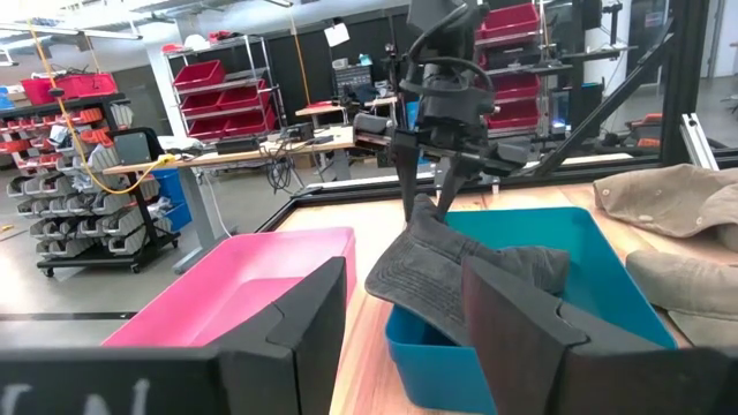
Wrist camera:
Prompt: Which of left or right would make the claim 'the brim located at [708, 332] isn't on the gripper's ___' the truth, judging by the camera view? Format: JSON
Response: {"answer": "left"}

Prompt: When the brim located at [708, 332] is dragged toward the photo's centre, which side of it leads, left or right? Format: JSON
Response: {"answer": "left"}

